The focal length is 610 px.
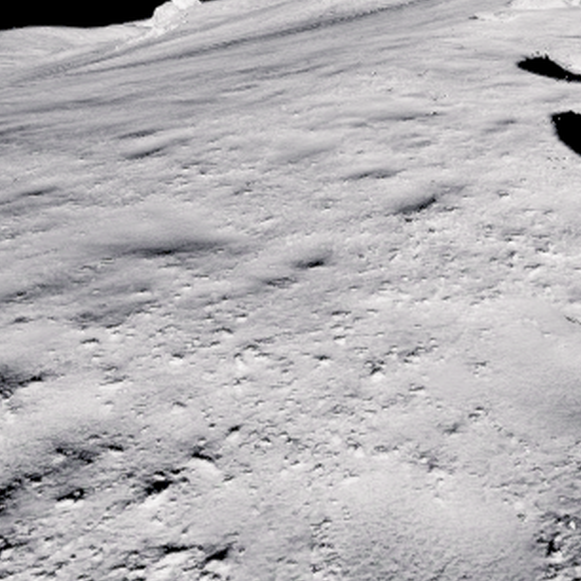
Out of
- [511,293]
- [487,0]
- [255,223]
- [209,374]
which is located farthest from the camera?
[487,0]

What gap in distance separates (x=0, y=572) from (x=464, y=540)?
1.90 metres

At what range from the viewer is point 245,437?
11.1 ft

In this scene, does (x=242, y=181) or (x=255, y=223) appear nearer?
(x=255, y=223)

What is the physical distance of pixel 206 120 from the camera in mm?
9192

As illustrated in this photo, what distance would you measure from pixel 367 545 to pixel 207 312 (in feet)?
7.19

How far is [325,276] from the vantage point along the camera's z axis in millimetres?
4787

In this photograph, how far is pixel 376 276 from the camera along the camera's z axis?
15.4 feet

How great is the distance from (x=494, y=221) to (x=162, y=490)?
11.7 ft

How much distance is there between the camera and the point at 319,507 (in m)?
2.95

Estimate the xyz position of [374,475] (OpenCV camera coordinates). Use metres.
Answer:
(0.43, 0.88, 3.06)

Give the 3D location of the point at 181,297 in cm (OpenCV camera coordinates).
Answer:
(-77, 2, 477)

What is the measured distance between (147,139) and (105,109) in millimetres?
3359

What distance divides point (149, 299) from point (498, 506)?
296 cm

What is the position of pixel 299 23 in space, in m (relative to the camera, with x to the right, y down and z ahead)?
(0.57, -19.03, 41.82)

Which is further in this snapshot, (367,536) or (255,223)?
(255,223)

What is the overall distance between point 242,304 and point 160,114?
6719 millimetres

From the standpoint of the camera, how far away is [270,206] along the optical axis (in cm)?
625

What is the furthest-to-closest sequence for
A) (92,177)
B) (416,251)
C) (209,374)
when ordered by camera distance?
(92,177), (416,251), (209,374)

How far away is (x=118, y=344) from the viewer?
4282 mm

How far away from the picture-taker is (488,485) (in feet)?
9.57

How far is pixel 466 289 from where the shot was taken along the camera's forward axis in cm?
442

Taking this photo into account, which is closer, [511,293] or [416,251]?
[511,293]
